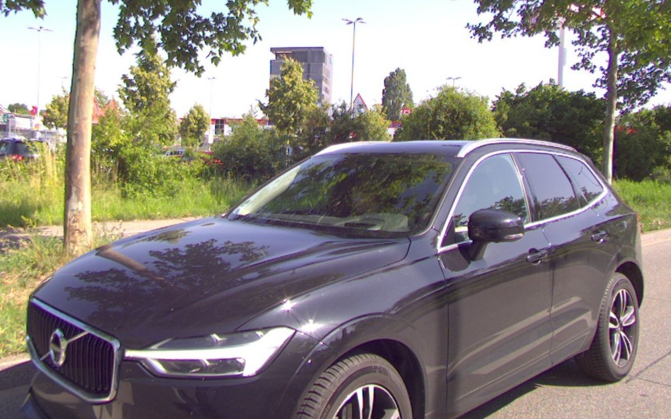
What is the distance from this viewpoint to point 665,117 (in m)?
50.3

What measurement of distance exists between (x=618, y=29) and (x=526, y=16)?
228 centimetres

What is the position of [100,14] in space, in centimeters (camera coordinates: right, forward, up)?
(-238, 562, 190)

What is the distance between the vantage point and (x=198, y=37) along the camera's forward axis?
27.5 ft

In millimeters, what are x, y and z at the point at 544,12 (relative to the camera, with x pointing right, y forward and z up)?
(5182, 15553, 4804)

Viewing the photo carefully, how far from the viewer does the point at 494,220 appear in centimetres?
392

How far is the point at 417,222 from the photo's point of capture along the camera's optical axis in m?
5.36

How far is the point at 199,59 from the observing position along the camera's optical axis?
8.78m

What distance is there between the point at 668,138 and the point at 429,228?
162ft

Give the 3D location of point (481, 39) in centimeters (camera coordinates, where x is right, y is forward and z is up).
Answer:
(401, 1705, 460)

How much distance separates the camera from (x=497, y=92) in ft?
91.0

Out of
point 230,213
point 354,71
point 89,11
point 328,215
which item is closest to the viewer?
point 230,213

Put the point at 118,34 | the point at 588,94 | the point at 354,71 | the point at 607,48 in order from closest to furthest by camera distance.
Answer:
the point at 118,34 → the point at 607,48 → the point at 588,94 → the point at 354,71

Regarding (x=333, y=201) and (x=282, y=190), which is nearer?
(x=282, y=190)

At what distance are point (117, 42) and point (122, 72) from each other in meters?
15.3

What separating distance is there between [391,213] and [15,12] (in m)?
5.96

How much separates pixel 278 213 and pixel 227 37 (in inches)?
203

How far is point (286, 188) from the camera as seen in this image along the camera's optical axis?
421 cm

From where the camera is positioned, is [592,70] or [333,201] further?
[592,70]

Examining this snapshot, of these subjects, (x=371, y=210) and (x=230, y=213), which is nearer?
(x=230, y=213)

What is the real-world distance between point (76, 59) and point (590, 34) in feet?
48.4

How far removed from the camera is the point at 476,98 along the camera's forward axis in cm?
2312

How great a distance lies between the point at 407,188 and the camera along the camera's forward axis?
14.7 ft
